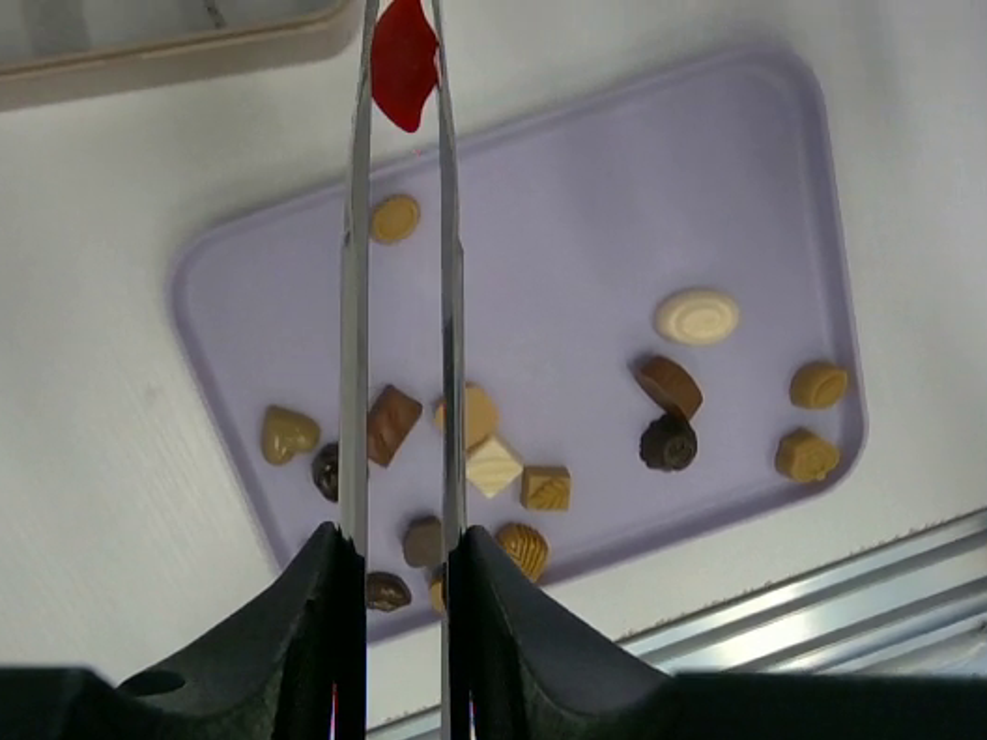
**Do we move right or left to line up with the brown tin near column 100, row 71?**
left

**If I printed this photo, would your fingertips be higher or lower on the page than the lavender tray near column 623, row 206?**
lower

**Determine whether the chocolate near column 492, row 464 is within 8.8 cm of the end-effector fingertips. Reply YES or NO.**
NO

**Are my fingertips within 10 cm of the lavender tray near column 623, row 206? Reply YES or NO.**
NO

